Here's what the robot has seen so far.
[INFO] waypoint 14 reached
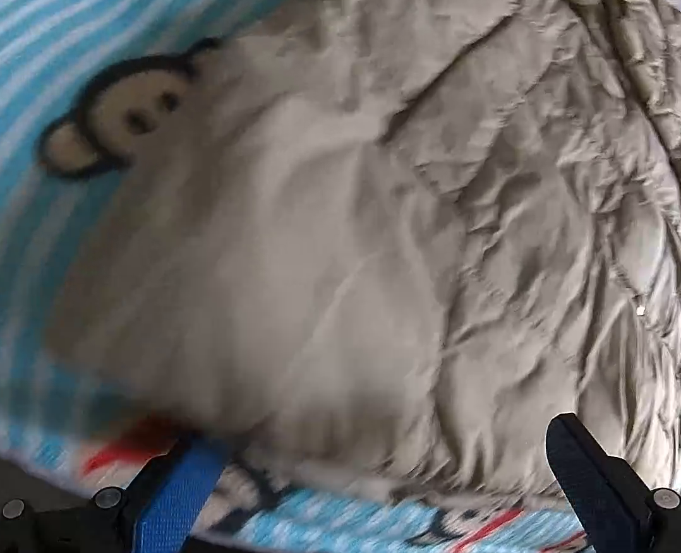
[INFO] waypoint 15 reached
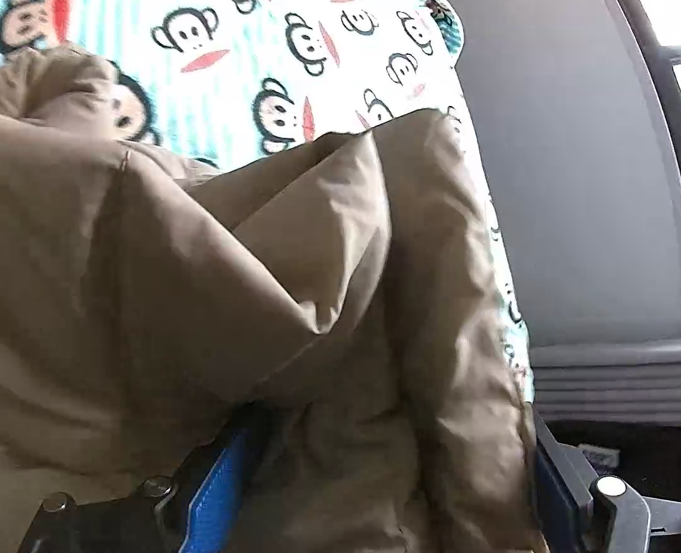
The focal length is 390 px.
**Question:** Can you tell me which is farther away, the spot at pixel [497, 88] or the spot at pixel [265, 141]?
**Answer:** The spot at pixel [497, 88].

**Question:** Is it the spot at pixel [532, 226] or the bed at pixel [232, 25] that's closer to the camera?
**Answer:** The bed at pixel [232, 25].

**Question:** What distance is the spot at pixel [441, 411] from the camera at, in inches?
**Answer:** 3.5 inches.

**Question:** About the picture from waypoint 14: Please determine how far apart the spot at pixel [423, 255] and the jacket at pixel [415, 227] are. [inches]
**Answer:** 0.4 inches.

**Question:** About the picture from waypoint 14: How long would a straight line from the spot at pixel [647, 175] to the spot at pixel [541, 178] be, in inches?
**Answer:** 5.9 inches.

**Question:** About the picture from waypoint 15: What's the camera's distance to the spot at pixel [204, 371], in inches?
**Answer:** 3.8 inches.

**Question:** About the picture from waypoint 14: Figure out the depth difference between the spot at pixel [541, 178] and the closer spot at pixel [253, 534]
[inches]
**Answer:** 1.1 inches.

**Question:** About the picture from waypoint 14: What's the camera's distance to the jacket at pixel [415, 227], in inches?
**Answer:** 5.0 inches.

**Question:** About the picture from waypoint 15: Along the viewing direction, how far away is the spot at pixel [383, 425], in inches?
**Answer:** 3.8 inches.

